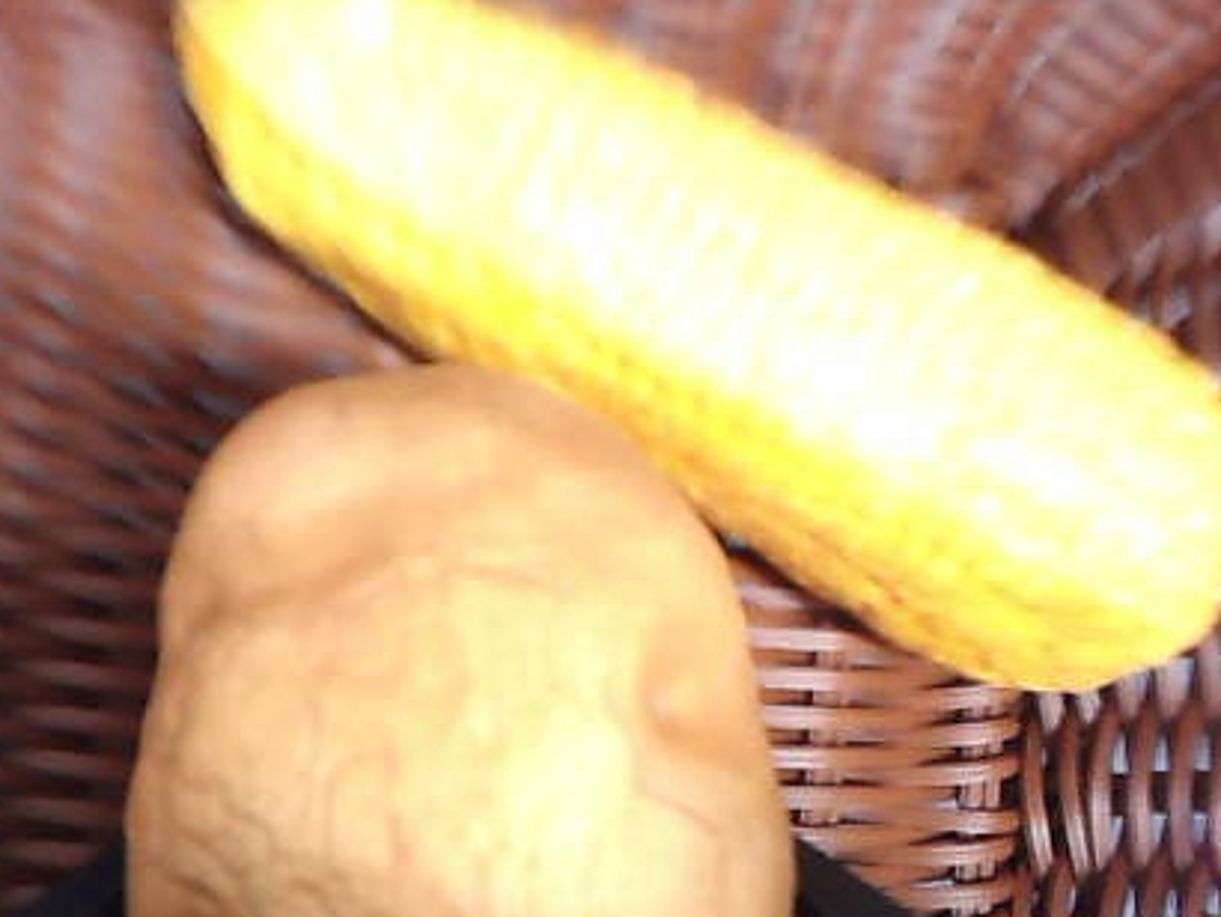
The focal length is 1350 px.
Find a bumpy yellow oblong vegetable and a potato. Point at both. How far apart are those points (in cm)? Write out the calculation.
Bumpy yellow oblong vegetable: pixel (939, 430), depth ≈ 14.9 cm
Potato: pixel (463, 870), depth ≈ 8.4 cm
Gap across the image ≈ 6.3 cm
Depth gap = 14.9 - 8.4 = 6.5 cm
Distance = √(gap across the image² + depth gap²) = √(6.3² + 6.5²) = 9.1 cm
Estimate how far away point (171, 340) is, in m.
0.172
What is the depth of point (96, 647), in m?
0.170
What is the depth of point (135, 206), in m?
0.169
